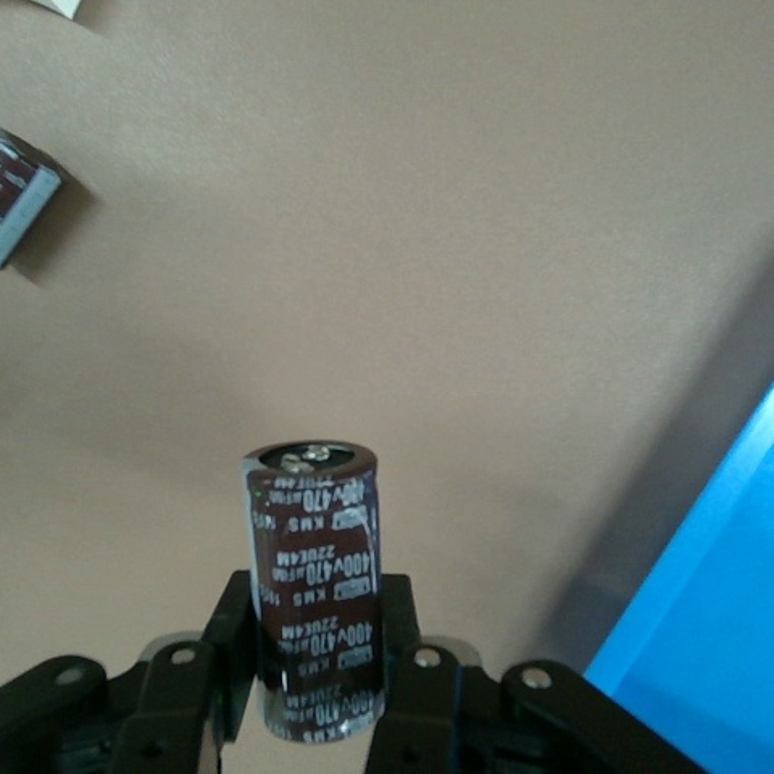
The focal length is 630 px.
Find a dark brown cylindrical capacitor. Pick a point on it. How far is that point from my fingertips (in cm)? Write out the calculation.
Where the fingertips would meet: pixel (319, 630), depth: about 16.4 cm
Dark brown cylindrical capacitor: pixel (312, 492), depth: about 12.6 cm
Ahead = object depth - fingertip depth = 12.6 - 16.4 = -3.8 cm
Right of the fingertips: about 0.1 cm
Down from the fingertips: about -4.2 cm
Straight-line distance = sqrt(ahead^2 + right^2 + down^2) = sqrt((-3.8)^2 + 0.1^2 + (-4.2)^2) = 5.7 cm
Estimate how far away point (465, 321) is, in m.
0.252
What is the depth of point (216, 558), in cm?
27.7
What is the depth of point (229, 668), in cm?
12.6
